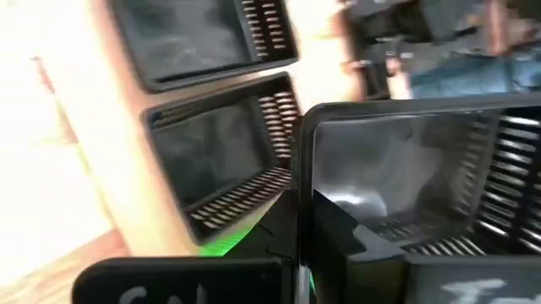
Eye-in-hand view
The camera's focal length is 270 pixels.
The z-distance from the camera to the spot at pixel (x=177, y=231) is 271 millimeters.
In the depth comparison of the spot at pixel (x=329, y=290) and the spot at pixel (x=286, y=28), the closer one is the spot at pixel (x=329, y=290).
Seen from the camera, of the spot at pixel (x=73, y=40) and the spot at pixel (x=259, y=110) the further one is the spot at pixel (x=259, y=110).
